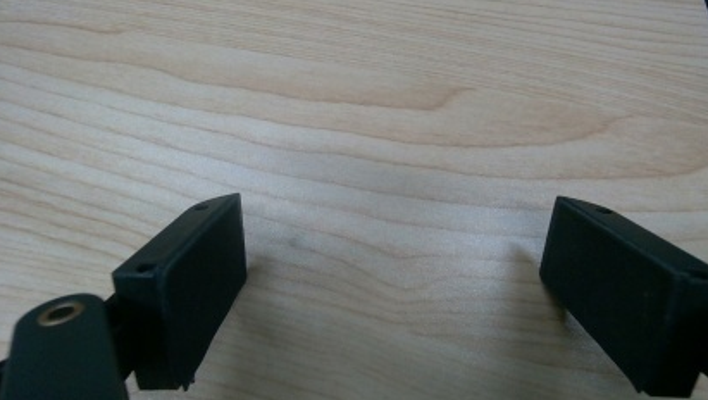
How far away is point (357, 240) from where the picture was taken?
0.11 meters

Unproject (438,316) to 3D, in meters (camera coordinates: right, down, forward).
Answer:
(0.022, 0.030, 0.097)

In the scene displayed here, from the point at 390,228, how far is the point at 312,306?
3.1 cm

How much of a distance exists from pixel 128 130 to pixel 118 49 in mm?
41

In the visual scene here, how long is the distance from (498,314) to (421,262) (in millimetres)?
24

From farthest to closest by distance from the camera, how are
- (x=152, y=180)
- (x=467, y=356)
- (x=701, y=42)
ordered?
(x=701, y=42) > (x=152, y=180) > (x=467, y=356)

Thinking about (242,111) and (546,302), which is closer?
(546,302)

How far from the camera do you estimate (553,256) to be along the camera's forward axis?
87 mm

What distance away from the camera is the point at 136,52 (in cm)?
14.2

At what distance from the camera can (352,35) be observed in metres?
0.14

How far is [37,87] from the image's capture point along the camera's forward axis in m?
0.14

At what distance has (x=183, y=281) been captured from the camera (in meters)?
0.06

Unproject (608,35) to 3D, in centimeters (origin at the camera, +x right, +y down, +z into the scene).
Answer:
(9.9, -6.4, 14.4)

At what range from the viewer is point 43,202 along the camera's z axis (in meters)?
0.11

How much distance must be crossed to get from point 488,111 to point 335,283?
7.8 cm

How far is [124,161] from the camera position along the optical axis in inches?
4.73

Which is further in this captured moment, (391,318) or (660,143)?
(660,143)

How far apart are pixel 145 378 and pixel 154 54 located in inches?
4.84

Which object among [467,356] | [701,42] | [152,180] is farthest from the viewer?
[701,42]

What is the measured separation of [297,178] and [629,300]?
87 millimetres

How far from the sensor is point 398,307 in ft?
0.32

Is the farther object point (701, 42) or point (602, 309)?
point (701, 42)

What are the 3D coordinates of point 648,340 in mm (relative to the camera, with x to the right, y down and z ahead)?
(50, 24, 62)
